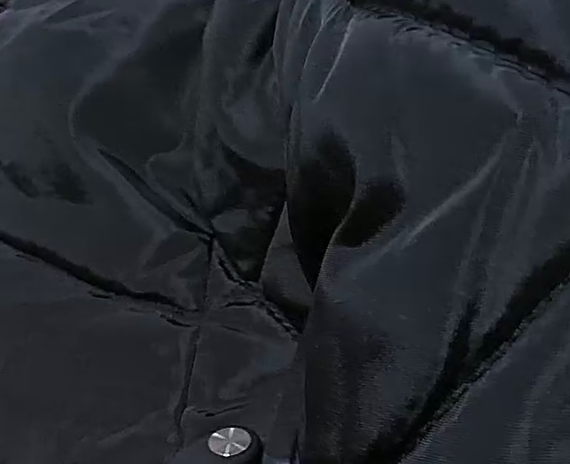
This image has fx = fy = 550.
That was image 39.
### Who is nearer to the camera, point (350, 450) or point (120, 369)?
Pretty sure it's point (350, 450).

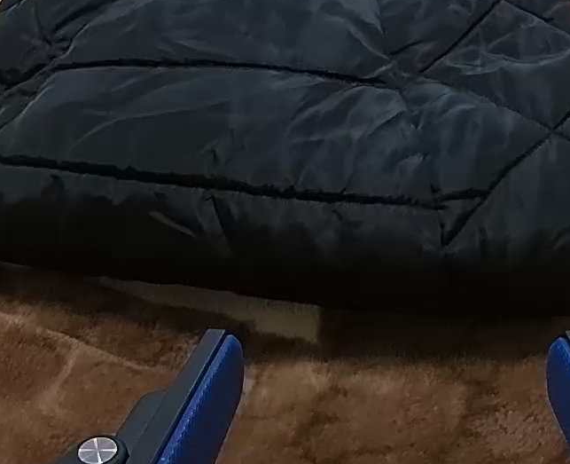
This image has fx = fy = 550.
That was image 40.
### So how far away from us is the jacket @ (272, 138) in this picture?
About 11.0in from the camera.

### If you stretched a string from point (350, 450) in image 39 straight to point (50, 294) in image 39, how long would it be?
My estimate is 4.6in.

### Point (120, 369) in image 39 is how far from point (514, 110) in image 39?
4.6in

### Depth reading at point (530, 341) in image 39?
I'd estimate 2.5in.

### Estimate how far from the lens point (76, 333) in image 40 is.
Roughly 13.3in.

